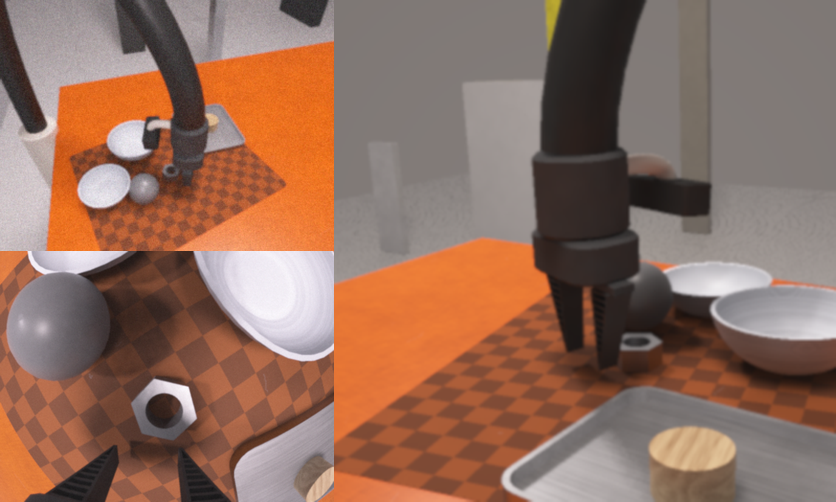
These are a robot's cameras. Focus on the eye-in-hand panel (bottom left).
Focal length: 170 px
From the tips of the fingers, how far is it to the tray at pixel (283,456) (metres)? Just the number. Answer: 0.113
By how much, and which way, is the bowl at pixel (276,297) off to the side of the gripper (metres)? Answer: right by 0.090
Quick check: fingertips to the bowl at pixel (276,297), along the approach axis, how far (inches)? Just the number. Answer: 0.3
